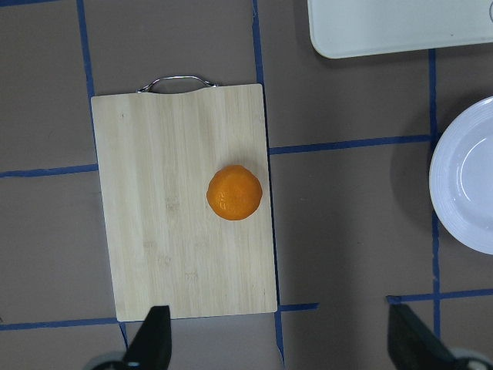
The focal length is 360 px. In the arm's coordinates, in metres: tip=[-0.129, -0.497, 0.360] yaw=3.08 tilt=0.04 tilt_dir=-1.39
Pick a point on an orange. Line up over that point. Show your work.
Orange: pixel (235, 189)
Where the gripper would land: (261, 207)
Offset right in the image: about -0.033 m
Offset up in the image: about 0.034 m
Image right, in the arm's axes = (cos(yaw), sin(yaw)) = (cos(3.08), sin(3.08)) = (-0.998, 0.062)
Image up, in the arm's axes = (-sin(yaw), cos(yaw)) = (-0.062, -0.998)
Move = offset right * image right + offset up * image up = -0.033 * (-0.998, 0.062) + 0.034 * (-0.062, -0.998) = (0.031, -0.036) m
New position = tip + move = (-0.129, -0.497) + (0.031, -0.036) = (-0.098, -0.533) m
Length of the move = sqrt(0.031^2 + (-0.036)^2) = 0.048 m
Lined up before the move (within 0.02 m)? 0.048 >= 0.02, so no
